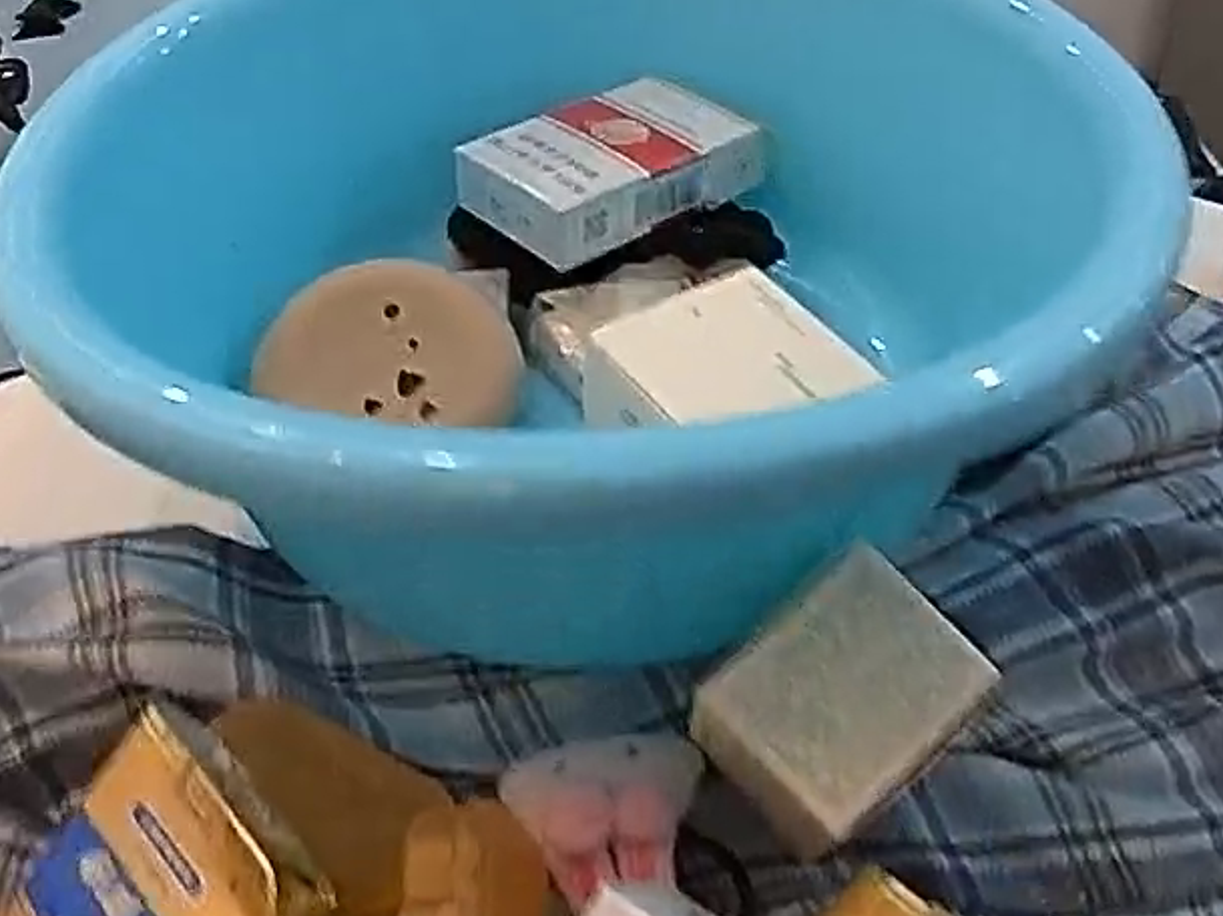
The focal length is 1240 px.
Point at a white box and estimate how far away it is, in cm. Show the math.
Position in the image: (729, 360)
Endpoints: (580, 368), (830, 331)
Apparent size = √((830 − 580)² + (368 − 331)²) = 253 px
Physical size ≈ 6.5 cm
Distance = focal length × physical size ÷ apparent size = 1240 × 6.5 ÷ 253 = 31.9 cm
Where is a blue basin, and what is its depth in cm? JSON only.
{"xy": [207, 199], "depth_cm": 34.3}
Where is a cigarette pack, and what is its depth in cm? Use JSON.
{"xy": [609, 169], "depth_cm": 35.8}
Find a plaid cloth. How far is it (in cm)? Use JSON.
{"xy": [1211, 561], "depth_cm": 31.6}
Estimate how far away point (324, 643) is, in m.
0.32
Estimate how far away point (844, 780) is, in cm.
24.2
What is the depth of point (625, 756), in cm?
27.6
